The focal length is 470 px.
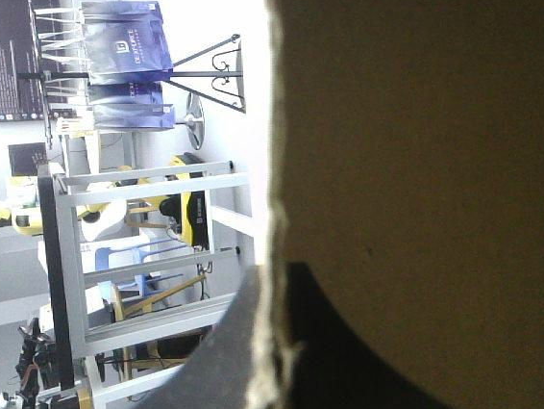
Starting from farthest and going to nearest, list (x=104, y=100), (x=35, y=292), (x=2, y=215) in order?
(x=35, y=292) > (x=2, y=215) > (x=104, y=100)

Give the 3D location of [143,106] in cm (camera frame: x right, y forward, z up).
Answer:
(-69.2, 254.4, 53.0)

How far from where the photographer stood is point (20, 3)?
477.8cm

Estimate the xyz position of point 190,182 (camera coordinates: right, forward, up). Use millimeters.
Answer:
(-385, 2252, 106)

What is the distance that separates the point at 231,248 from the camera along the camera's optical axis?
3.621m

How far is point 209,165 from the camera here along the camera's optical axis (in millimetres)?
3547

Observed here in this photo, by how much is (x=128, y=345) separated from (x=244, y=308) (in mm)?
2156

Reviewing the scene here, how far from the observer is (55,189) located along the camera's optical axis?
180.5 cm

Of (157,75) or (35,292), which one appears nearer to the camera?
(157,75)

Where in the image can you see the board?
(432, 158)

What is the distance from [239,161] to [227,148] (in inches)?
9.00

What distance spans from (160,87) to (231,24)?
2.431ft

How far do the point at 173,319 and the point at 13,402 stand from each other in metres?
0.704

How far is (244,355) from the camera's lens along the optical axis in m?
0.079

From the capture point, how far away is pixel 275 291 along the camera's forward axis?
10.3 centimetres

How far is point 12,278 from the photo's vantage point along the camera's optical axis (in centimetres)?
509.7

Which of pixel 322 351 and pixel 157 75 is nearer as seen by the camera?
pixel 322 351

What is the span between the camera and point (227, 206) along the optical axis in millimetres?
3583
